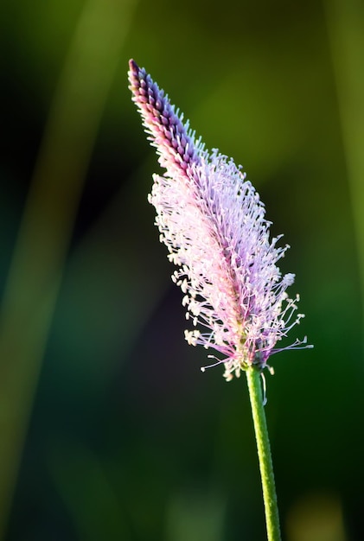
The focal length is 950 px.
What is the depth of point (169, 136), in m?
0.164
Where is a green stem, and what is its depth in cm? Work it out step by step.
Location: (264, 455)
Edges: (252, 366), (276, 539)
Apparent size = sqrt((276 - 252)^2 + (539 - 366)^2) = 175 px
Physical size ≈ 2.9 cm
Distance = focal length * physical size / apparent size = 950 * 2.9 / 175 = 15.7 cm
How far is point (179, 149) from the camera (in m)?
0.166
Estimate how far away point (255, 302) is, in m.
0.173
